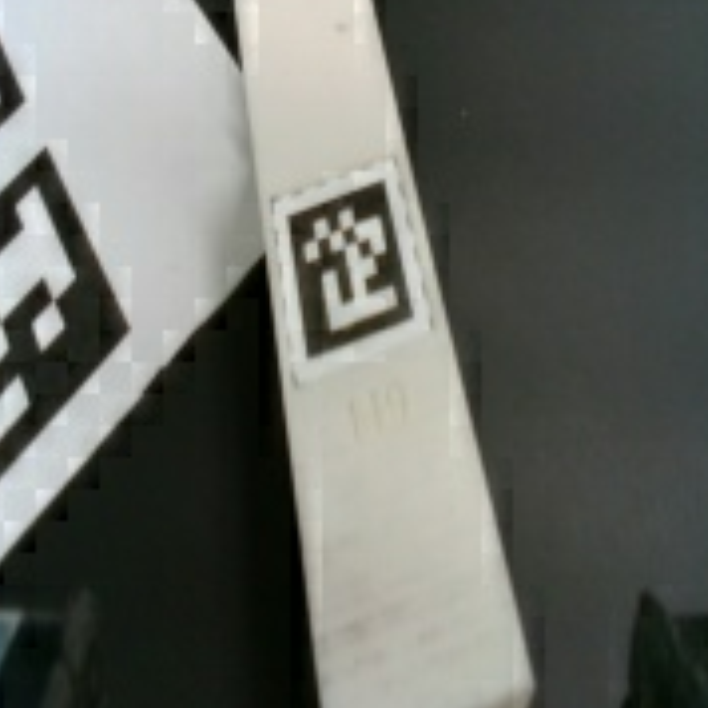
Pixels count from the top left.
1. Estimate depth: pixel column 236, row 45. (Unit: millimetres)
183 mm.
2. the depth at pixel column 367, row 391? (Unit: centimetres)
10.7 cm.
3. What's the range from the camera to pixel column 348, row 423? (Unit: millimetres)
106 mm.
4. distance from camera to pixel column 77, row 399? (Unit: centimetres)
14.5 cm.
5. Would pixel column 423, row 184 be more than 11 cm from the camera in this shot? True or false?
True.
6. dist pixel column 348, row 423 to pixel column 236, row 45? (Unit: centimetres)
10.2 cm.
